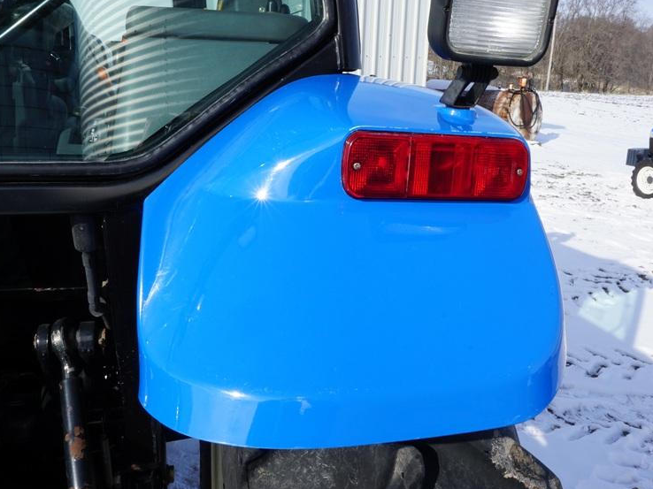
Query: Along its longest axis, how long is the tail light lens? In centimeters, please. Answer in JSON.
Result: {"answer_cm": 22.2}
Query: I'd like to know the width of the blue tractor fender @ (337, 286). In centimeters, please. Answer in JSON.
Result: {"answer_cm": 48.6}
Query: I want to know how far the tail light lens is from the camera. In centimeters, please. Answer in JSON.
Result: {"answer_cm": 95.1}
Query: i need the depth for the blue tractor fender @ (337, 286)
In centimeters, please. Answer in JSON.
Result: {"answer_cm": 89.5}
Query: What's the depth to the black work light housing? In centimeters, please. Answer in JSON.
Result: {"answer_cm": 99.7}
